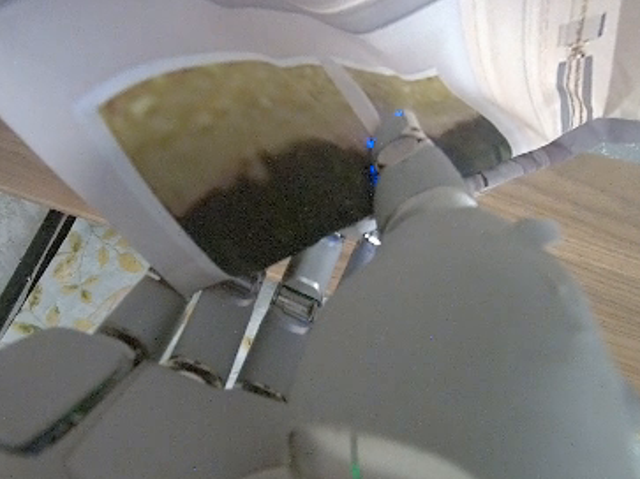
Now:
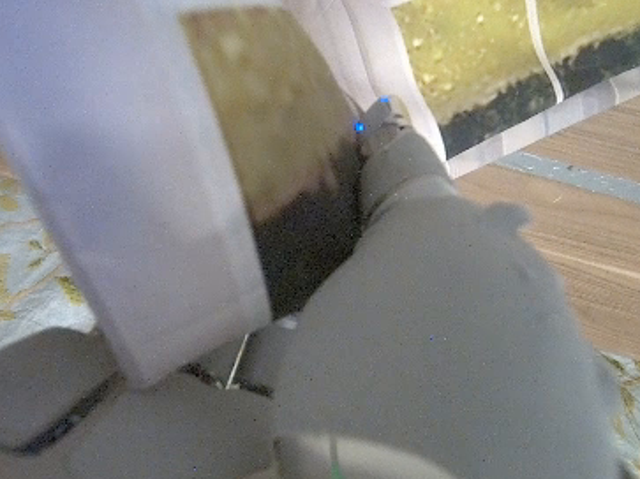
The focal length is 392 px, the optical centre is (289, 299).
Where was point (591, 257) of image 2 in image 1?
out of view
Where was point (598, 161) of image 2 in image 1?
out of view
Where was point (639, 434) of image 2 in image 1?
out of view
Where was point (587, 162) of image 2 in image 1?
out of view
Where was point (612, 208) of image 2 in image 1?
out of view
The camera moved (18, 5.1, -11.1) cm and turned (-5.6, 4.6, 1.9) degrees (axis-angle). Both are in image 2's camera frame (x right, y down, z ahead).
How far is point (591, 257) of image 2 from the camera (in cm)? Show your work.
In image 1: out of view, so can't triangulate
Depth ≈ 41.1 cm
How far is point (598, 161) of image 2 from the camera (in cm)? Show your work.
In image 1: out of view, so can't triangulate
Depth ≈ 31.5 cm
